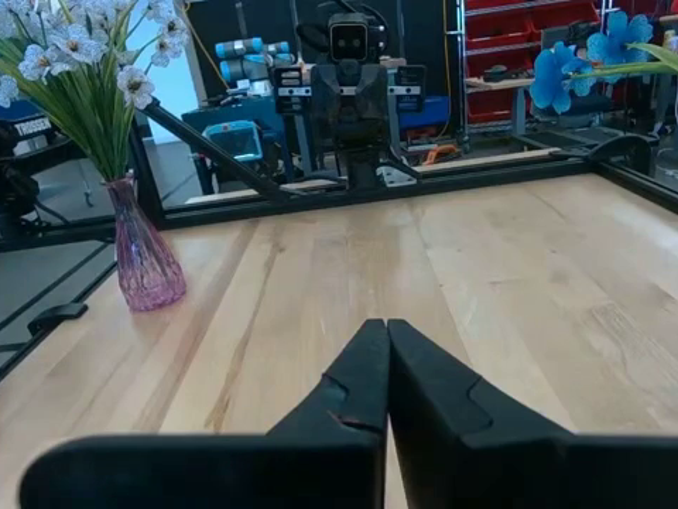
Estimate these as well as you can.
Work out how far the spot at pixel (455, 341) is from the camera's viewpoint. 0.378 meters.
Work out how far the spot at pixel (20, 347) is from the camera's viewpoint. 0.472 meters.
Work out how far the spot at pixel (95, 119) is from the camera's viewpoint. 0.425 meters.
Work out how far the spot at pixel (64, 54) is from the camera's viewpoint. 0.371 meters.
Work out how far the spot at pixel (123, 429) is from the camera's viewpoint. 0.344 meters.
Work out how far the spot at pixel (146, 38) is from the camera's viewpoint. 0.420 meters.
